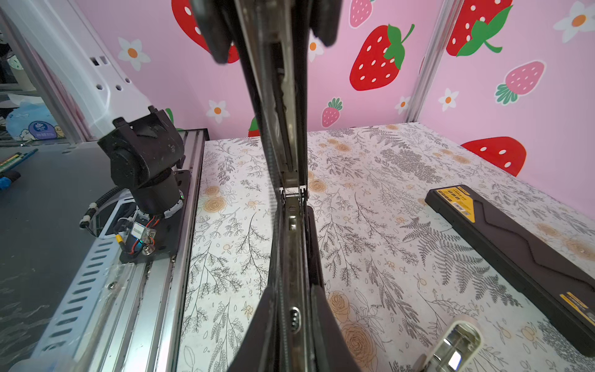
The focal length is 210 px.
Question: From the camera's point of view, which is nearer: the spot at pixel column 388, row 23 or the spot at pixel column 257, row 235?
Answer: The spot at pixel column 257, row 235

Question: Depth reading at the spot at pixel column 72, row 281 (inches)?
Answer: 10.3 inches

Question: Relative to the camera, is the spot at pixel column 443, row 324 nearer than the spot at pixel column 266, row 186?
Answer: Yes

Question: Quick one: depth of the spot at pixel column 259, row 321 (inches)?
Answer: 2.7 inches

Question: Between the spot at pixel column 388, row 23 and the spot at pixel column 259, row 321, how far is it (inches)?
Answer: 29.8 inches

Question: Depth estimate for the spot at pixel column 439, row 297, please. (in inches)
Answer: 10.5 inches

